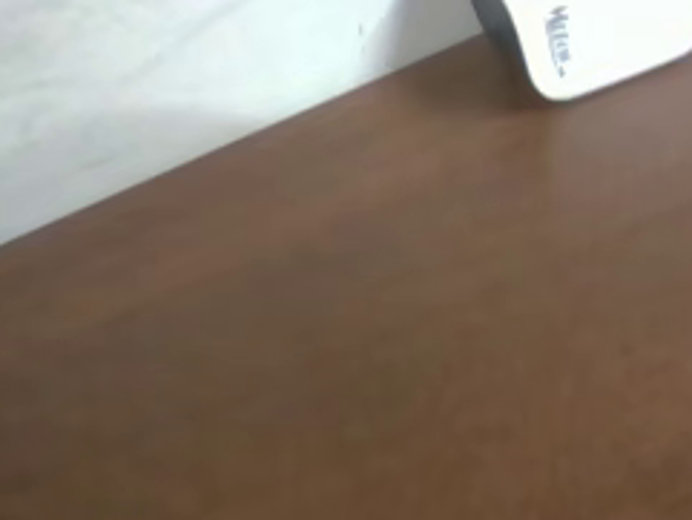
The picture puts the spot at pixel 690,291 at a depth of 378 mm.
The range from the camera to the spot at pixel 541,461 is 328 mm.
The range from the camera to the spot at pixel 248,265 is 493 mm.
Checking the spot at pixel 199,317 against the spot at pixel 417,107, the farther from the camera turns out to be the spot at pixel 417,107.
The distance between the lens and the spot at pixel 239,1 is 592 mm.
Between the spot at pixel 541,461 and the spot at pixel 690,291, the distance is 97 mm.
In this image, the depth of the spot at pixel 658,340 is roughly 361 mm.
